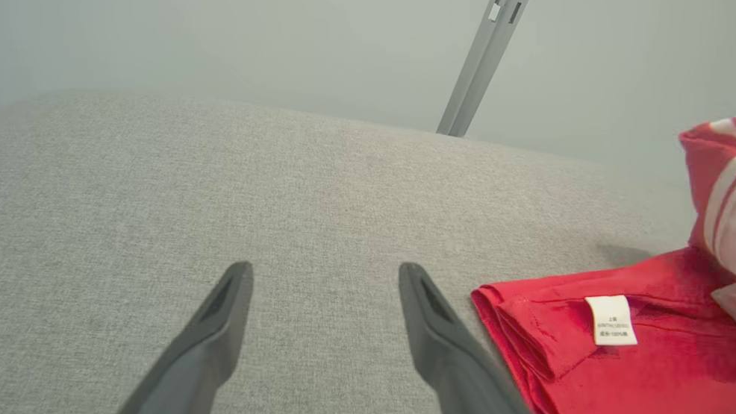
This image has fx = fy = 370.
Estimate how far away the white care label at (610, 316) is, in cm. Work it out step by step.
Actual size ≈ 3.0 cm
Edge pixels: (606, 296), (616, 345)
Size in the image = √((616 - 606)² + (345 - 296)²) = 50 px
Depth = focal length · actual size / size in the image = 370 · 3.0 / 50 = 22.2 cm
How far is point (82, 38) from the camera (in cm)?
63.0
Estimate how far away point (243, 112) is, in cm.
40.2
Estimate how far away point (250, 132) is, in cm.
36.4
